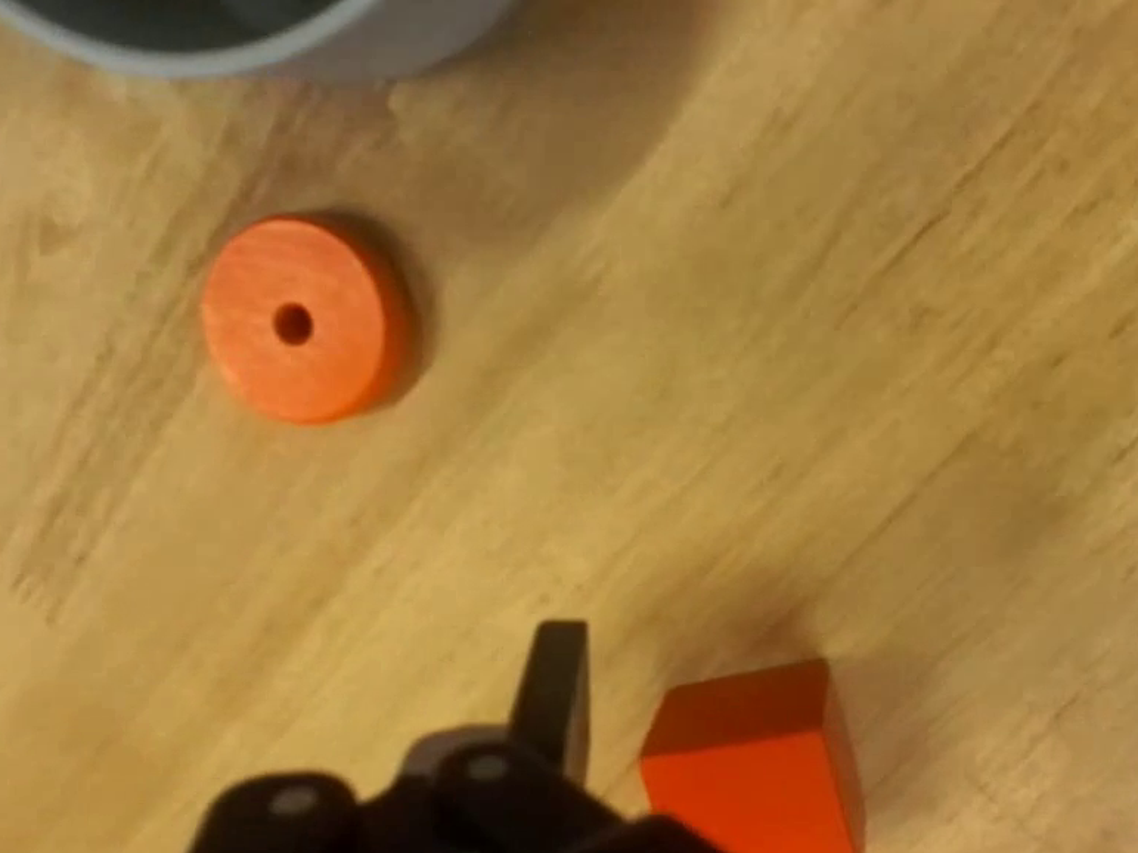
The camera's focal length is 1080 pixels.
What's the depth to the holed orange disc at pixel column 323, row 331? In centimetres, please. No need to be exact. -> About 19 centimetres from the camera.
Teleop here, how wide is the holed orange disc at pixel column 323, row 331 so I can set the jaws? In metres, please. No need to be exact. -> Roughly 0.04 metres.
